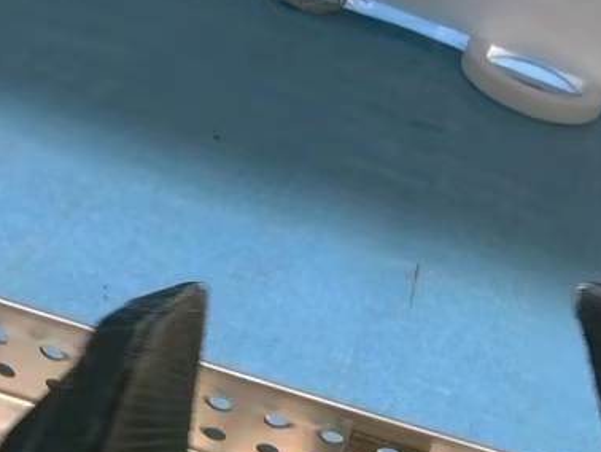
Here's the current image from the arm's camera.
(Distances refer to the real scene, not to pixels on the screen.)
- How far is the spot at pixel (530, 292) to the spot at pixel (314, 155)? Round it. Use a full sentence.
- The Euclidean distance from the spot at pixel (530, 292) to the spot at pixel (314, 155) measures 12 centimetres.
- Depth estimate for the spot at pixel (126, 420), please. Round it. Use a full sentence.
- The distance between the lens and the spot at pixel (126, 420) is 7 centimetres.
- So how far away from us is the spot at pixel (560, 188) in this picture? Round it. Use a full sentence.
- Along the camera's viewing axis, the spot at pixel (560, 188) is 33 centimetres out.
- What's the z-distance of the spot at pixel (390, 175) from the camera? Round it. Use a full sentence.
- The scene depth at the spot at pixel (390, 175) is 30 centimetres.
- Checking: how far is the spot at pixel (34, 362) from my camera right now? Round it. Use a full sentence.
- The range from the camera to the spot at pixel (34, 362) is 17 centimetres.
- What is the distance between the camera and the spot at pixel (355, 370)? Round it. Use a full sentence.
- The z-distance from the camera to the spot at pixel (355, 370) is 20 centimetres.
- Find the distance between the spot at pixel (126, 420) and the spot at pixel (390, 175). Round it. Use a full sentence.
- The straight-line distance between the spot at pixel (126, 420) and the spot at pixel (390, 175) is 25 centimetres.
